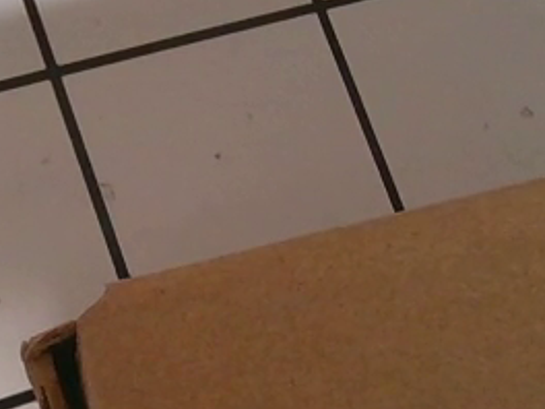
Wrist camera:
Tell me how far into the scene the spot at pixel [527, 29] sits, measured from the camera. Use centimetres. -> ~33.5 cm
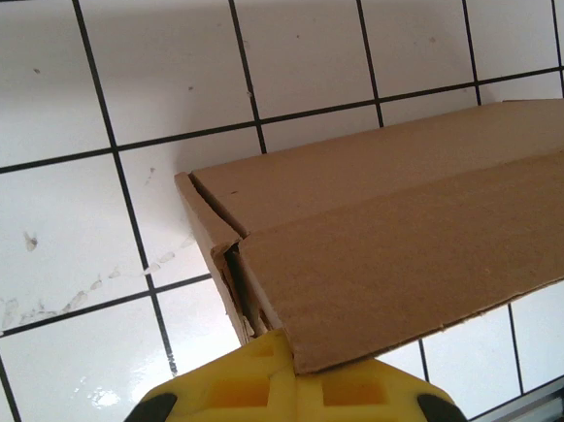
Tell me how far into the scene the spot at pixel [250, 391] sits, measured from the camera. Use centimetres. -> ~7.2 cm
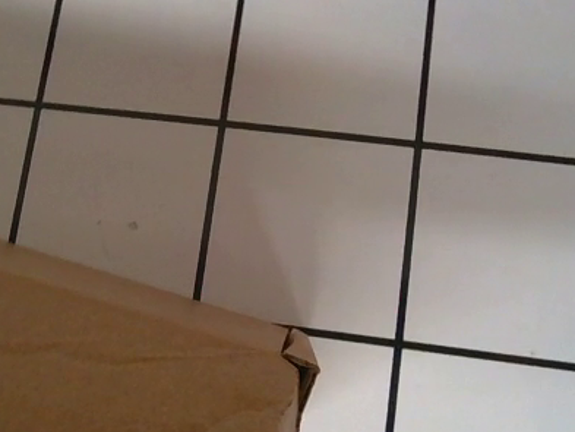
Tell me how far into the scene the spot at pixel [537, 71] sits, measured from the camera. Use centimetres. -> ~31.0 cm
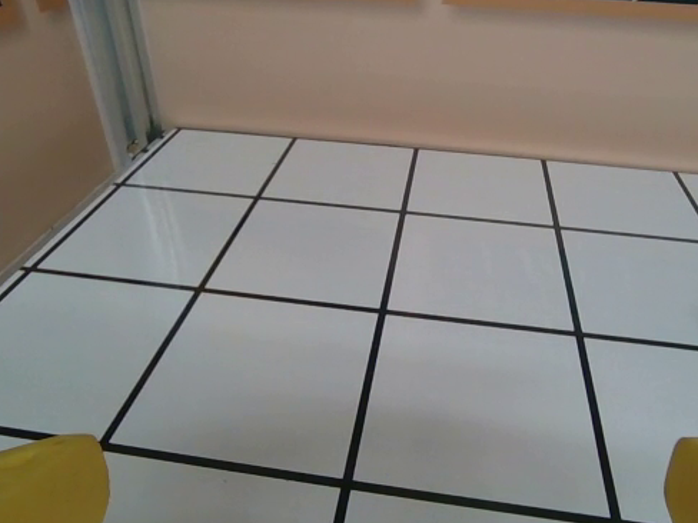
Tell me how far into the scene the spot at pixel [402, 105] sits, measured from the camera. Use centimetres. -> ~47.6 cm
